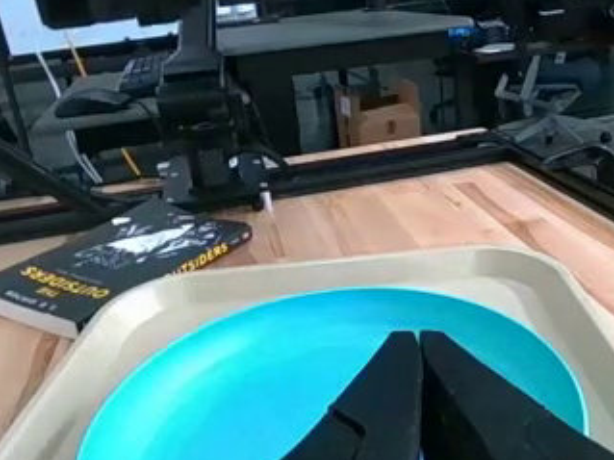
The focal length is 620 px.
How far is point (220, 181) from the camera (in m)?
0.720
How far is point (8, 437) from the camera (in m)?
0.333
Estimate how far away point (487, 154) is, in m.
0.790
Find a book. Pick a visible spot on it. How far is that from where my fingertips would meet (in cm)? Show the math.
Where the fingertips would meet: at (425, 356), depth: about 10.9 cm
Book: at (156, 241), depth: about 60.3 cm
Forward = object depth - fingertip depth = 60.3 - 10.9 = 49.4 cm
Right of the fingertips: about -21.2 cm
Down from the fingertips: about -2.7 cm
Distance = sqrt(forward^2 + right^2 + down^2) = sqrt(49.4^2 + (-21.2)^2 + (-2.7)^2) = 53.8 cm
